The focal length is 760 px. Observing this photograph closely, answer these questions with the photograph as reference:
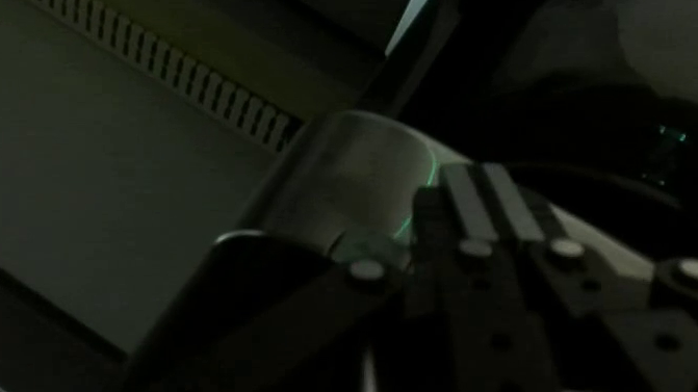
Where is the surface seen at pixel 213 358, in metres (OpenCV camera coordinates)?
(-0.018, 0.021, 0.102)

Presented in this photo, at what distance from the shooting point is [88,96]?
663mm

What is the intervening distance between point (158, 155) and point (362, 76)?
0.619 feet

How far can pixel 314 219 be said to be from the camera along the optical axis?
0.590ft

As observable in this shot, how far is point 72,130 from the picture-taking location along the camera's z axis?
64.3 cm

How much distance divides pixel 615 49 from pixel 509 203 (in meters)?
0.137

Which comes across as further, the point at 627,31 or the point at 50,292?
the point at 50,292

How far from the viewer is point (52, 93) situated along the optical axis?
2.155 feet

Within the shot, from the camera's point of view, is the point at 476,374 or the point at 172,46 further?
the point at 172,46

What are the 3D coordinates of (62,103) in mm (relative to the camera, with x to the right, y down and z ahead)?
(-248, -81, 654)

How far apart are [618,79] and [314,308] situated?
0.180m

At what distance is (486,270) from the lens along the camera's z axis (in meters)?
0.125

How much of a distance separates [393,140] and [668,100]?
0.107 metres

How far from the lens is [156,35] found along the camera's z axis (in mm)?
632

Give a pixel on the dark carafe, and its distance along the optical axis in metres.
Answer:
(627,30), 0.270 metres

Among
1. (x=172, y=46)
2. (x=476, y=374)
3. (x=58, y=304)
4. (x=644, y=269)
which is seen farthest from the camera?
(x=172, y=46)

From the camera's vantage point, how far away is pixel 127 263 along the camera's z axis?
598mm

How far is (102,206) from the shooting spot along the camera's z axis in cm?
61.7
